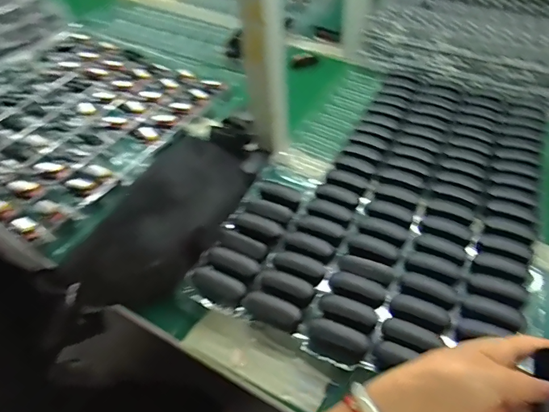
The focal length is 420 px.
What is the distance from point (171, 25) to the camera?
100.1cm

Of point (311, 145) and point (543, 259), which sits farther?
point (311, 145)

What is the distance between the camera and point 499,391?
296 millimetres

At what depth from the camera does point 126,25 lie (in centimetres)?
100.8

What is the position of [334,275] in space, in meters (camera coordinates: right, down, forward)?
(0.073, 0.083, 0.494)

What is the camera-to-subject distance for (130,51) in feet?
2.961

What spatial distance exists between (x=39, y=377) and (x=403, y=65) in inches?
31.45

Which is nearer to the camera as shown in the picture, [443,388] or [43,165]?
[443,388]

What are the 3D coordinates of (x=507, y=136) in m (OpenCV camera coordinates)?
(0.384, -0.115, 0.649)

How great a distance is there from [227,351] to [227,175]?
9.40 inches

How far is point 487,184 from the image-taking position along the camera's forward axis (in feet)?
1.882

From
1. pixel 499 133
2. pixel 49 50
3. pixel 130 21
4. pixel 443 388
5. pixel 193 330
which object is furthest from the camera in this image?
pixel 130 21

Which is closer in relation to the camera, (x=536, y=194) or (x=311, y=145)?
(x=536, y=194)

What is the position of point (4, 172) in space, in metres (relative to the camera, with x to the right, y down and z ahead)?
(-0.411, -0.053, 0.678)

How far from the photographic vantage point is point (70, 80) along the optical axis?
81.9 centimetres

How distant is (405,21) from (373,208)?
44.2 cm

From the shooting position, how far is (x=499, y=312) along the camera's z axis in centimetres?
44.8

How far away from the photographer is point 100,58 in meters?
0.895

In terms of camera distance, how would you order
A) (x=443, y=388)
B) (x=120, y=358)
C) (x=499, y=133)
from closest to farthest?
(x=443, y=388)
(x=499, y=133)
(x=120, y=358)

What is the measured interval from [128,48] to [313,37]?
0.405m

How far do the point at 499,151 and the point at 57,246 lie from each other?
2.179 ft

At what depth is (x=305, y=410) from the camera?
43.1 centimetres

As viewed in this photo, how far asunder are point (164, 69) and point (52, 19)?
0.330 m
